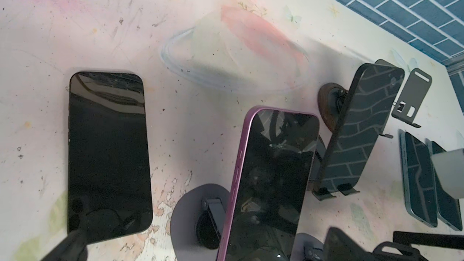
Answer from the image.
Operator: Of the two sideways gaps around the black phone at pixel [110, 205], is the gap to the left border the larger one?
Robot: No
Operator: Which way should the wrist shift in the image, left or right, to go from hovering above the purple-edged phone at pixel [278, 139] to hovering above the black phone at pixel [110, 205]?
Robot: Left
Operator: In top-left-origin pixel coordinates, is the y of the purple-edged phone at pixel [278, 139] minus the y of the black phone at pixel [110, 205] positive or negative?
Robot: Negative
